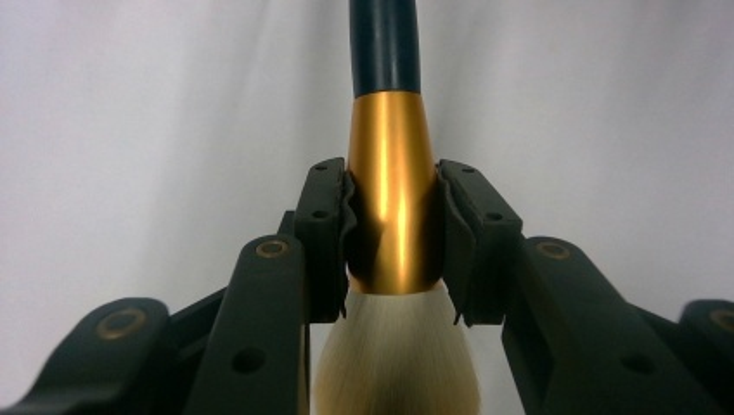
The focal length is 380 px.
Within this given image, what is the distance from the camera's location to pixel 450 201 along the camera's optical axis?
8.4 cm

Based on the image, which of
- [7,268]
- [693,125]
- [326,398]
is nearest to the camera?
[326,398]

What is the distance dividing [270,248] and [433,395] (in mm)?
45

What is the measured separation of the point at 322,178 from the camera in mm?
90

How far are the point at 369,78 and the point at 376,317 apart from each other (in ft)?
0.17

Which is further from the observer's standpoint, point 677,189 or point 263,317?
point 677,189

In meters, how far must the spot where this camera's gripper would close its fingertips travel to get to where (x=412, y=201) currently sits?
0.03

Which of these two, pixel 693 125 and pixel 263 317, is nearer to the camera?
pixel 263 317

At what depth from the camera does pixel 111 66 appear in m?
0.16

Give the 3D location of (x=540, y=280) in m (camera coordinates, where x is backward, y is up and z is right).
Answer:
(-0.064, -0.012, 0.030)

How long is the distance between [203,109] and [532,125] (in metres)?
0.14

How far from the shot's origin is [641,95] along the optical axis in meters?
0.15

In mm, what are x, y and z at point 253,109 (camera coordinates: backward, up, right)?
(-159, 42, -48)

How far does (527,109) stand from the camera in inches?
6.04

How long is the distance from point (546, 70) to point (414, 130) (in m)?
0.10

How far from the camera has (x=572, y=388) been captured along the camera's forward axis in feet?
0.17

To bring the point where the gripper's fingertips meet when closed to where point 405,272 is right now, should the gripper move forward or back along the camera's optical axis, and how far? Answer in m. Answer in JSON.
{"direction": "back", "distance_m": 0.030}

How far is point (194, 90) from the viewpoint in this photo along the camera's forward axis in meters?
0.16

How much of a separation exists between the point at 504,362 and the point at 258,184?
0.426 ft

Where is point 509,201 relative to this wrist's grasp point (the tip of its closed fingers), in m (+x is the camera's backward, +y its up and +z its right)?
(-0.044, 0.005, 0.049)

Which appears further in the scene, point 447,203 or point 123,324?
point 447,203

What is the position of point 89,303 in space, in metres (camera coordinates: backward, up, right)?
(-0.169, -0.044, -0.126)

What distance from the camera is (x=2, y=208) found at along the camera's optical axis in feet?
0.55

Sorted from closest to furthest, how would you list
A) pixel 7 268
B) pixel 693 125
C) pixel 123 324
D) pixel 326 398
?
1. pixel 123 324
2. pixel 326 398
3. pixel 693 125
4. pixel 7 268

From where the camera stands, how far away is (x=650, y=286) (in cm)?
15.4

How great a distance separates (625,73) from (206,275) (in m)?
0.20

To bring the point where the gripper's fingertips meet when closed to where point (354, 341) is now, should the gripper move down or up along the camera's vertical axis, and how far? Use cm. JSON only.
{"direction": "down", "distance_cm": 2.7}
